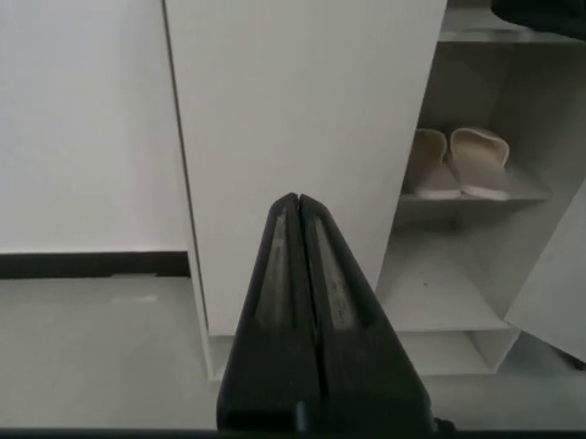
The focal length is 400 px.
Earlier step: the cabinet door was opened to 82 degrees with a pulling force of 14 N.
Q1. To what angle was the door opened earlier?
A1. 82 degrees

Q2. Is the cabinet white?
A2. Yes, the cabinet is white.

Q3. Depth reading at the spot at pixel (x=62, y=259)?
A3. Around 760 mm.

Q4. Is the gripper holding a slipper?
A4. No, it isn't.

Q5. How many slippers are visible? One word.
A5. Two

